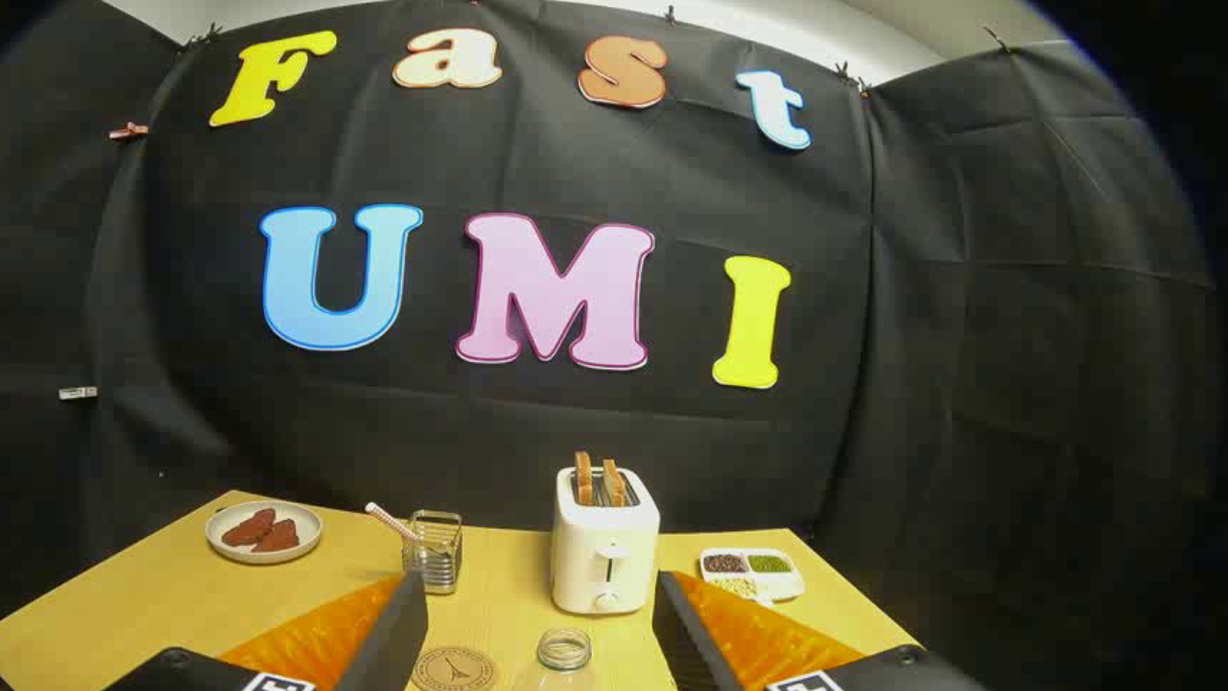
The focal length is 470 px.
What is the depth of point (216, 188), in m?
0.710
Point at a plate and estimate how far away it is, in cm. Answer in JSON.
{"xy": [229, 516], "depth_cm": 63.4}
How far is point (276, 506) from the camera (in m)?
0.698
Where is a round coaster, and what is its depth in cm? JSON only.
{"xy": [453, 674], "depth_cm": 39.6}
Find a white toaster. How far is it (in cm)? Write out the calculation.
Position in the image: (605, 535)
Edges: (551, 538), (655, 544)
Size in pixels = sqrt((655 - 551)**2 + (544 - 538)**2) = 104 px
True size ~ 12.2 cm
Depth = focal length * true size / size in pixels = 470 * 12.2 / 104 = 55.1 cm
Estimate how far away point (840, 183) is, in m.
0.843
